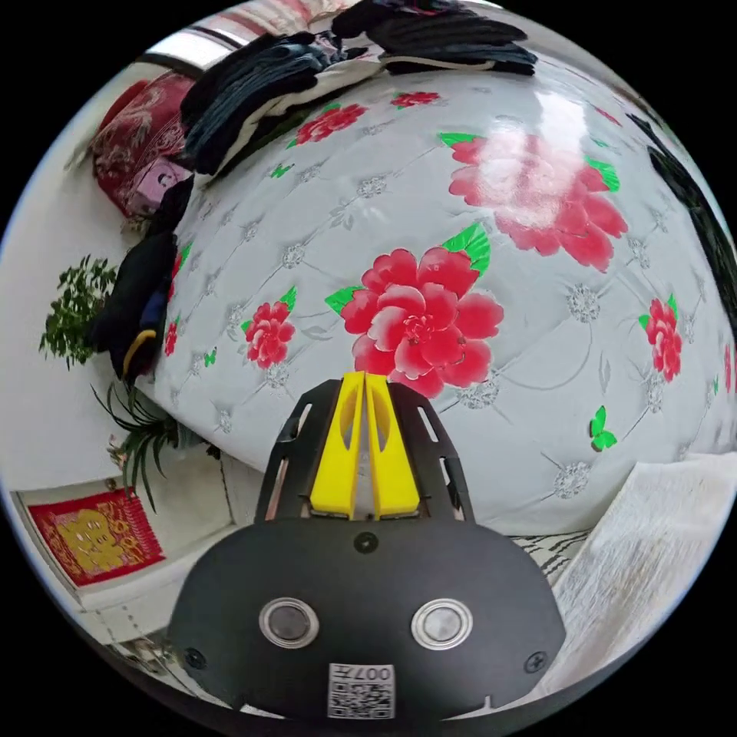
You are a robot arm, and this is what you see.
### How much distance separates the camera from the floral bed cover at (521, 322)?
About 15.7 cm

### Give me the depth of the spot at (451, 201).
About 16.7 cm

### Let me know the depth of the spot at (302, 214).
About 21.2 cm

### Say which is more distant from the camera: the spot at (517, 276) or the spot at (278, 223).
The spot at (278, 223)

